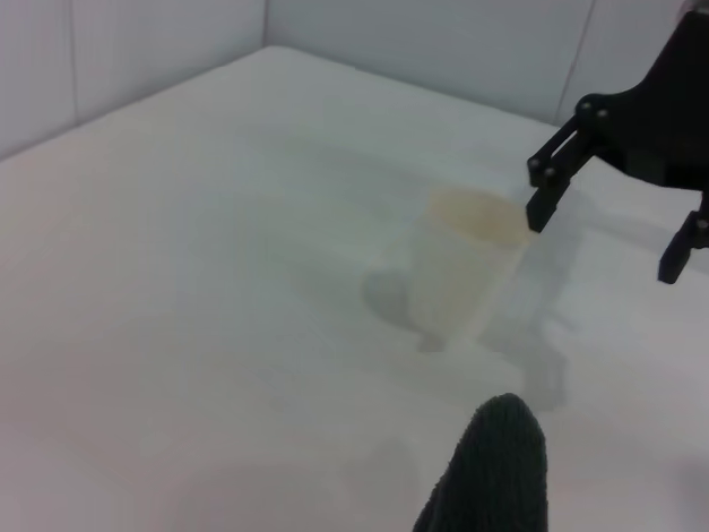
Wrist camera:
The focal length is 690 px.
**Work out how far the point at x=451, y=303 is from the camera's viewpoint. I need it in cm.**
42.0 cm.

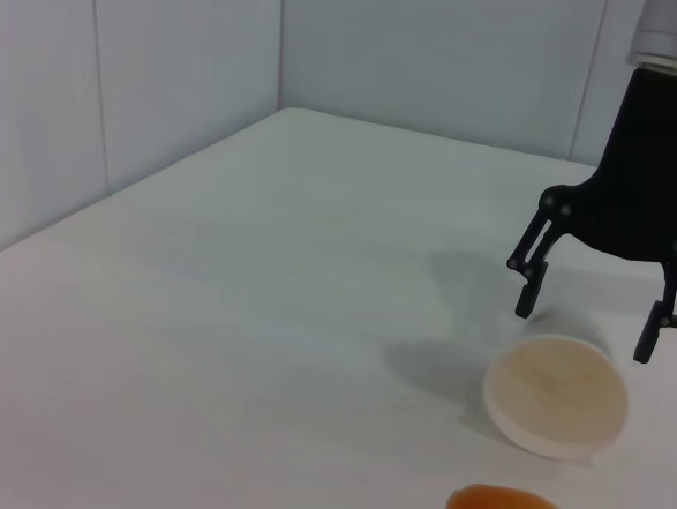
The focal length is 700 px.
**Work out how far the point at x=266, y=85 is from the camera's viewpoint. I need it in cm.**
91.3 cm.

